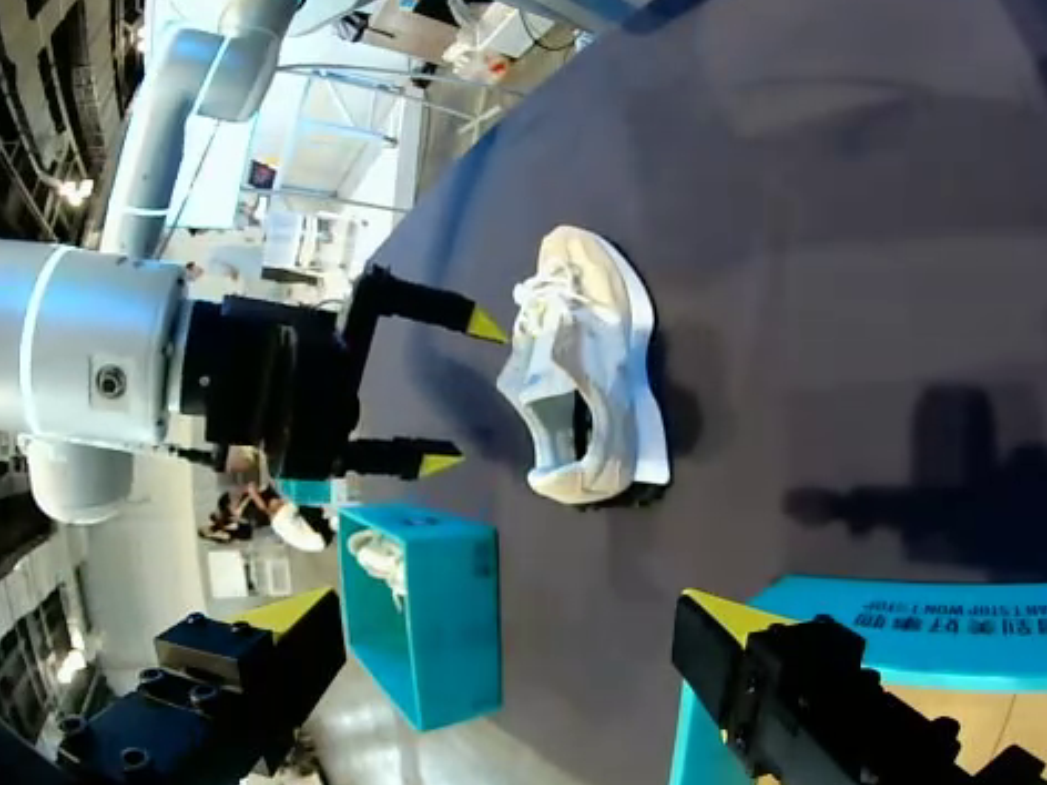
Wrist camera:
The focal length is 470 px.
Prompt: Which one is more in the foreground, the shoe @ 586,322 or the shoebox @ 429,648?
Response: The shoe

Prompt: How wide must the gripper open to fit around the shoe @ 586,322?
Response: 13.5 centimeters

